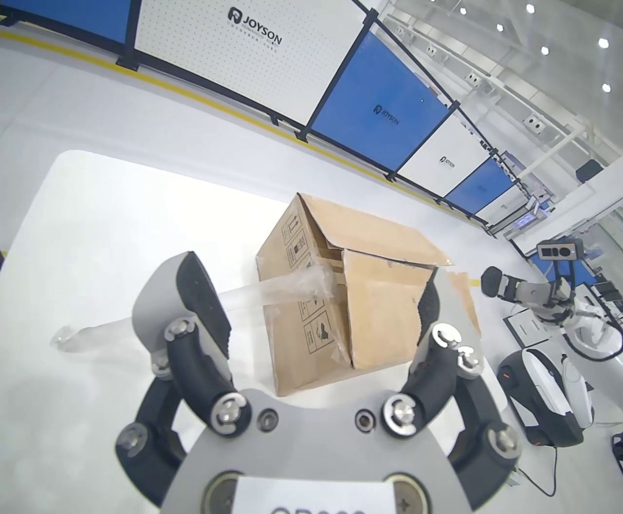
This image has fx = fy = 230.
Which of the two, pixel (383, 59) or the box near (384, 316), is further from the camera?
Pixel (383, 59).
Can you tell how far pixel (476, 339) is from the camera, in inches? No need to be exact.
3in.
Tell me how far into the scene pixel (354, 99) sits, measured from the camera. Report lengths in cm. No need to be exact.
214cm.
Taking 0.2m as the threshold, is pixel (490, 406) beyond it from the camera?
No.
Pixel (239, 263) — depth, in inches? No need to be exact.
16in.
